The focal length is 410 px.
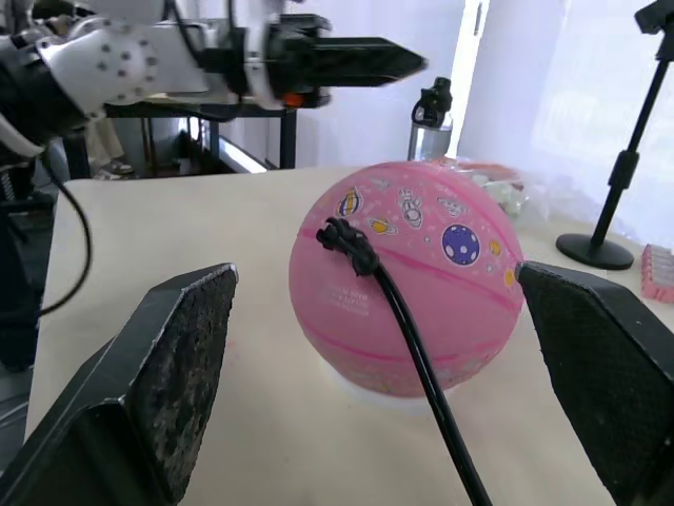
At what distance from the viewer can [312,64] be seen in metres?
0.277

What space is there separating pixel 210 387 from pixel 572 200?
0.728 m

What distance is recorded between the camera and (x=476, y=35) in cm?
91.8

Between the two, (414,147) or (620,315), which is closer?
(620,315)

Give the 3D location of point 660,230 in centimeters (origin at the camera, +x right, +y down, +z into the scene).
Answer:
(51.1, -3.2, 63.6)

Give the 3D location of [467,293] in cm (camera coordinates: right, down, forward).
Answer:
(7.7, 2.6, 24.3)

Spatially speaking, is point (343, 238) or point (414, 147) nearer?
point (343, 238)

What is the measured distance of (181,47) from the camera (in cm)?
27.2

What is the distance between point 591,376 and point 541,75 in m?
0.904

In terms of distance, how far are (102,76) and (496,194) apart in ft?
1.905

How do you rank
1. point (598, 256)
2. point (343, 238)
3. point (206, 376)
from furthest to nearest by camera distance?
point (598, 256) > point (343, 238) > point (206, 376)

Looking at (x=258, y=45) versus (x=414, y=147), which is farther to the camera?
(x=414, y=147)

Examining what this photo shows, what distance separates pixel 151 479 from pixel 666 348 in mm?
82

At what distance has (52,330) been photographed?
0.348 m

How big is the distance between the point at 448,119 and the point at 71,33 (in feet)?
2.312

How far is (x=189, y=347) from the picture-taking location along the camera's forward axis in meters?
0.072

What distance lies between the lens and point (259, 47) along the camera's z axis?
10.70 inches

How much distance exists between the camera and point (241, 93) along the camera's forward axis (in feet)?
0.977

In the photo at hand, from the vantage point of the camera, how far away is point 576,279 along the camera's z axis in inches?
3.18

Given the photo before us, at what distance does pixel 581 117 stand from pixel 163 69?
2.486 ft

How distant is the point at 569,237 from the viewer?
24.18 inches

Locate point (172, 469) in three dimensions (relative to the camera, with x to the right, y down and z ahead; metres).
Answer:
(-0.027, 0.035, 0.065)

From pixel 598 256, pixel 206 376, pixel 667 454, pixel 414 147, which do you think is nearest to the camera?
pixel 667 454
